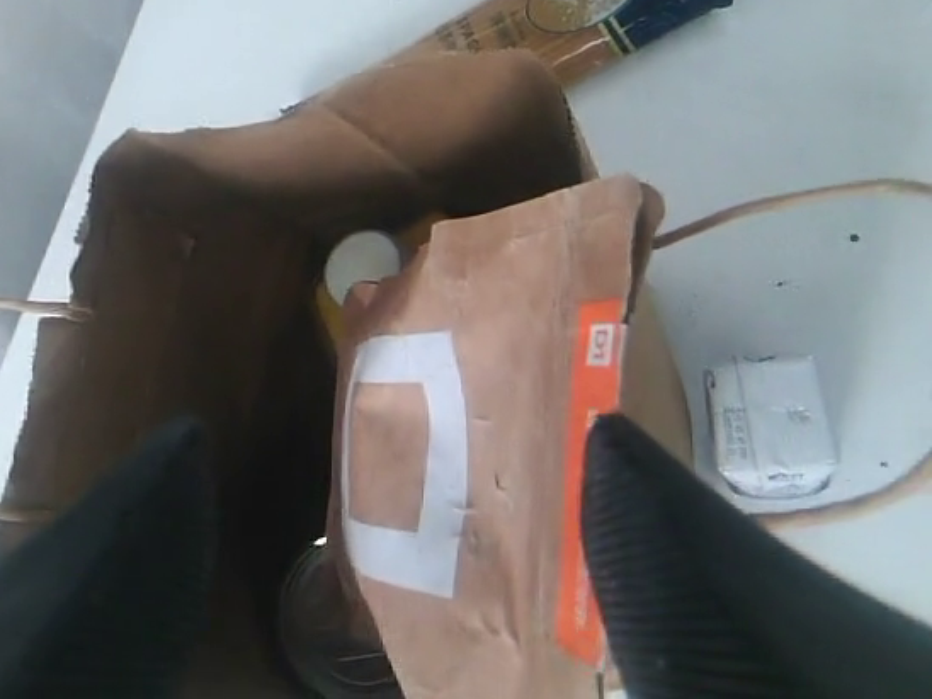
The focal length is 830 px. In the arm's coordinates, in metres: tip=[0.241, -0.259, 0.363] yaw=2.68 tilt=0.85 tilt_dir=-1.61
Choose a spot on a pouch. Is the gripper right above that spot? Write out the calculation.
Pouch: at (499, 514)
Where the gripper would land: (543, 521)
Error right in the picture ≈ -0.015 m
Error up in the picture ≈ 0.004 m
Picture right, in the arm's axes = (cos(yaw), sin(yaw)) = (cos(2.68), sin(2.68)) = (-0.895, 0.445)
Picture up, in the arm's axes = (-sin(yaw), cos(yaw)) = (-0.445, -0.895)
Move = error right × picture right + error up × picture up = -0.015 × (-0.895, 0.445) + 0.004 × (-0.445, -0.895) = (0.012, -0.010) m
Target = tip + move = (0.241, -0.259) + (0.012, -0.010) = (0.253, -0.269) m
Length of the move = √(0.012² + (-0.010)²) = 0.016 m
Lined up (within 0.02 m)? 0.016 < 0.02, so yes
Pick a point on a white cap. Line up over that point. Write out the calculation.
White cap: at (358, 262)
Where the gripper would land: (543, 521)
Error right in the picture ≈ -0.104 m
Error up in the picture ≈ 0.121 m
Picture right, in the arm's axes = (cos(yaw), sin(yaw)) = (cos(2.68), sin(2.68)) = (-0.895, 0.445)
Picture up, in the arm's axes = (-sin(yaw), cos(yaw)) = (-0.445, -0.895)
Move = error right × picture right + error up × picture up = -0.104 × (-0.895, 0.445) + 0.121 × (-0.445, -0.895) = (0.039, -0.155) m
Target = tip + move = (0.241, -0.259) + (0.039, -0.155) = (0.280, -0.414) m
Length of the move = √(0.039² + (-0.155)²) = 0.160 m
Lined up to begin with (within 0.02 m)? 0.160 ≥ 0.02, so no
